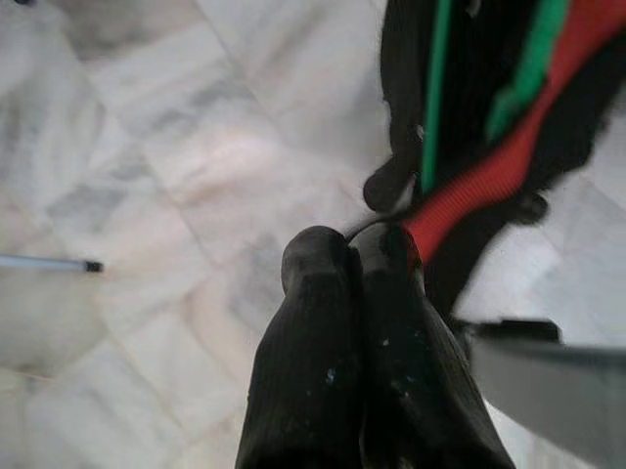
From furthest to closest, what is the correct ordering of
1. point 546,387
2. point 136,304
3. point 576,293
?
point 136,304 > point 576,293 > point 546,387

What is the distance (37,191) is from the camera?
0.886 metres

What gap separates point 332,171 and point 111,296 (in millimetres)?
546

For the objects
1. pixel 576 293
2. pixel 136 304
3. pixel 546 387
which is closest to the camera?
pixel 546 387

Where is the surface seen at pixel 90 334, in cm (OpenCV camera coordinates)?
(-49.6, 21.4, 83.6)

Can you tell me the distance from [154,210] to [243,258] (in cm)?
23.1

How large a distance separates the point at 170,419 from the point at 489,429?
0.856 meters

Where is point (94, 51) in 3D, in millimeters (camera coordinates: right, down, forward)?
(-531, -436, 906)

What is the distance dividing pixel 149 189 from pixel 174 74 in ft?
0.876

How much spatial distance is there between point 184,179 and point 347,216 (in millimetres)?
366

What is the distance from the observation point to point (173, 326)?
0.812 m

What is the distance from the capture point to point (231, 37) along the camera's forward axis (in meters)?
0.869

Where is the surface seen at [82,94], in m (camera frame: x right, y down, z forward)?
(-0.553, -0.332, 0.898)

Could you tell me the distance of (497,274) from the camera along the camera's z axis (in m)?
0.735

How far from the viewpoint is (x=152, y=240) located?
841 mm

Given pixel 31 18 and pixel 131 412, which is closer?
pixel 131 412

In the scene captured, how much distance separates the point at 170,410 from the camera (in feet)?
2.607

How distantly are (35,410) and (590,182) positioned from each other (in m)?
1.235

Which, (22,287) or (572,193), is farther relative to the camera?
(22,287)

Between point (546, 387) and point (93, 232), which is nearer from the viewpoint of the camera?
point (546, 387)

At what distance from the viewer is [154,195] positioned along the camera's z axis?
33.55 inches

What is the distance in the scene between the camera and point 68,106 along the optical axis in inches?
35.40

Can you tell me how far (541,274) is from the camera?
0.726 metres
